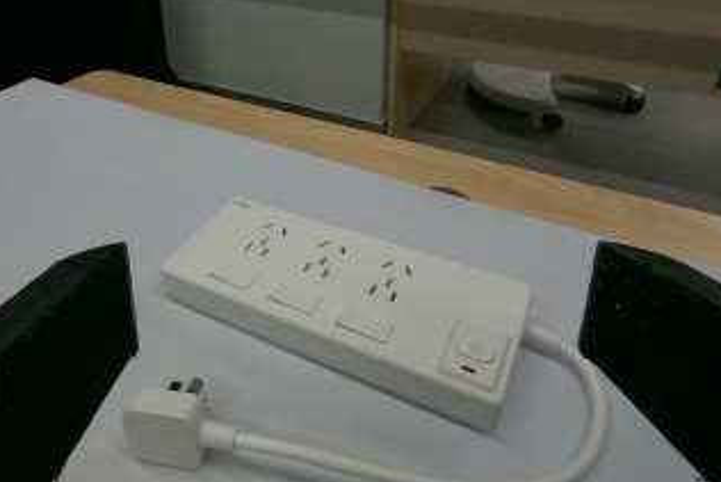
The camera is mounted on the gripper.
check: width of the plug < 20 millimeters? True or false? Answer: False.
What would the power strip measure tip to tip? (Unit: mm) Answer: close to 209 millimeters
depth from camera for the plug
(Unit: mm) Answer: About 223 millimeters from the camera.
